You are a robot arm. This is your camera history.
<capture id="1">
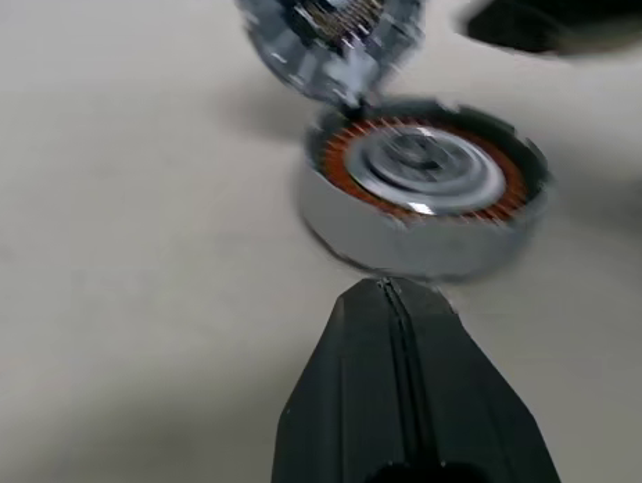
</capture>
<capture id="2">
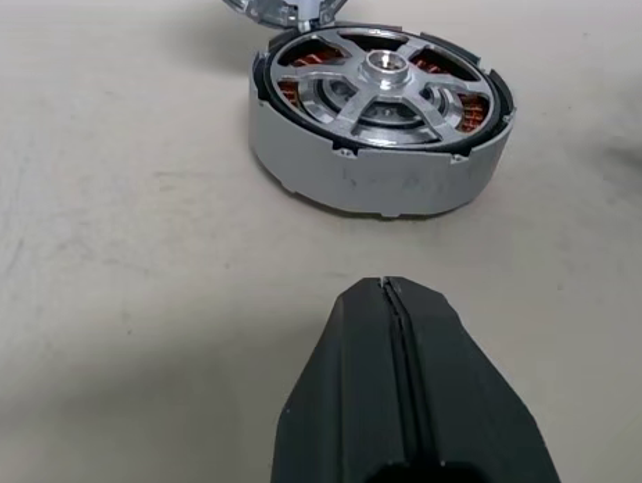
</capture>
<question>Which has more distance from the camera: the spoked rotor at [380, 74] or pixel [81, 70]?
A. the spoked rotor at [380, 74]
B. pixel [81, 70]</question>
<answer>B. pixel [81, 70]</answer>
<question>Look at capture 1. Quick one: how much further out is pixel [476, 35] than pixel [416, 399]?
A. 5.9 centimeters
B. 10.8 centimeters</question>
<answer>B. 10.8 centimeters</answer>
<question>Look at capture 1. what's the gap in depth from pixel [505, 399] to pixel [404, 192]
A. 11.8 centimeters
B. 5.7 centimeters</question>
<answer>A. 11.8 centimeters</answer>
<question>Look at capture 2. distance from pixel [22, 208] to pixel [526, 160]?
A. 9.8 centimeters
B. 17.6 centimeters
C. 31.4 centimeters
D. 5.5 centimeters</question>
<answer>B. 17.6 centimeters</answer>
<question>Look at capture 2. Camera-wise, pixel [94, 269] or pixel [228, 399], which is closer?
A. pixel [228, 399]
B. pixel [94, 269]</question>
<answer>A. pixel [228, 399]</answer>
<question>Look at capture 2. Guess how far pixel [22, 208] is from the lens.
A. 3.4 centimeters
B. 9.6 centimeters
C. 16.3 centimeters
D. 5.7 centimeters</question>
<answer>C. 16.3 centimeters</answer>
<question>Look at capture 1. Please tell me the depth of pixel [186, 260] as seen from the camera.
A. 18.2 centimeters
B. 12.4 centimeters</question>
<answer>A. 18.2 centimeters</answer>
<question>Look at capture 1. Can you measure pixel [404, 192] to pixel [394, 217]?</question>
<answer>1.8 centimeters</answer>
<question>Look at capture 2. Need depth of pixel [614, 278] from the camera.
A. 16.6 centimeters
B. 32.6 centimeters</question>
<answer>A. 16.6 centimeters</answer>
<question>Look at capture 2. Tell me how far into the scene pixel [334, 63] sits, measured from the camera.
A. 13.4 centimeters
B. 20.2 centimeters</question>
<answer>B. 20.2 centimeters</answer>
